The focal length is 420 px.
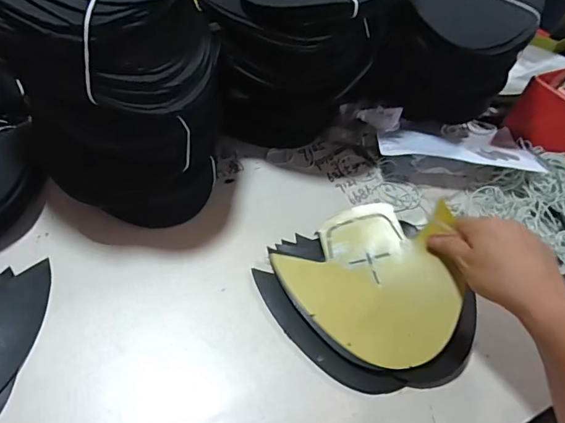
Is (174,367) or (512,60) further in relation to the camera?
(512,60)

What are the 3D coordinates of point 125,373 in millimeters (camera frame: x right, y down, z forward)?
(-150, 154, 374)

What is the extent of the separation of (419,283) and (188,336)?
24.4cm

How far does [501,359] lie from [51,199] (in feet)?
1.738

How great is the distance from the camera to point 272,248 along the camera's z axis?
0.486 metres

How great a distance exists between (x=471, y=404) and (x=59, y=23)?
48.3cm

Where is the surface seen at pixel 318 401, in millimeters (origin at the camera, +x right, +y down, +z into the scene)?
(32, 176, 375)

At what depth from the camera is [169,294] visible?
1.439 feet

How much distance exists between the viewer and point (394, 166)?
1.989 ft

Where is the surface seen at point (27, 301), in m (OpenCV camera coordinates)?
(-0.264, 0.094, 0.407)

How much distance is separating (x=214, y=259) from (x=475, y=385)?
0.294 meters

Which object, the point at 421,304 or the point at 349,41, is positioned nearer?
the point at 421,304

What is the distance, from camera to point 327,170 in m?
0.595

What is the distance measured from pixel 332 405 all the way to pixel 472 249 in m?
0.192

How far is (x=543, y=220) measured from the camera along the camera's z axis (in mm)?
546

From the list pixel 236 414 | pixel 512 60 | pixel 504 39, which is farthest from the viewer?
pixel 512 60

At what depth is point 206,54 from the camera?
1.410ft

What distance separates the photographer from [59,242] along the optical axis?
463 millimetres

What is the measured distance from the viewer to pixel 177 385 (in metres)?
0.373

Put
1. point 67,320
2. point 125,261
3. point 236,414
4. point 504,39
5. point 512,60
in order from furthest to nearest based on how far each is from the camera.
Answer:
point 512,60 > point 504,39 > point 125,261 > point 67,320 > point 236,414

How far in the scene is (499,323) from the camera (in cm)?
43.4

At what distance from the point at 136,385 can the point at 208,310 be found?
0.101 meters

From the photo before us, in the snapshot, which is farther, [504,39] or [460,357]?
[504,39]
